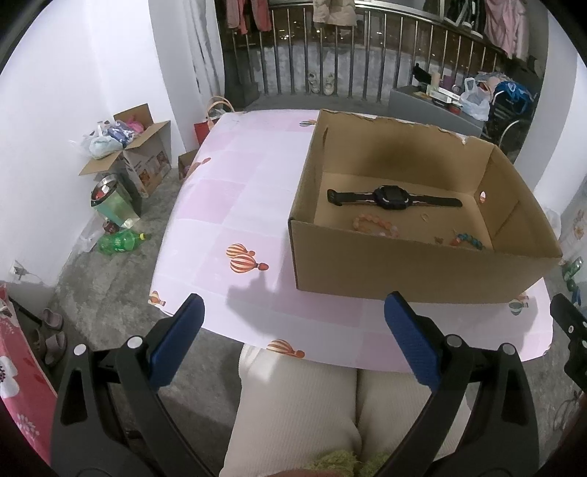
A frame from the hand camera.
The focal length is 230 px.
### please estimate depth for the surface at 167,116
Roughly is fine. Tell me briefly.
Close to 96 cm.

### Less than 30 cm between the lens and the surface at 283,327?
Yes.

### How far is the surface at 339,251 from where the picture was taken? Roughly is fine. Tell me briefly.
The camera is 17 cm from the surface at 339,251.

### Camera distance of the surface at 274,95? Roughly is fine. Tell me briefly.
About 203 cm.

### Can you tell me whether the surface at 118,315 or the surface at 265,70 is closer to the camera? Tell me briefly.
The surface at 118,315 is closest.

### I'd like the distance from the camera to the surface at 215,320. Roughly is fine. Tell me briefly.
It's about 22 cm away.

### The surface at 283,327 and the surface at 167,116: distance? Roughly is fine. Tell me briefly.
Best guess: 125 cm.

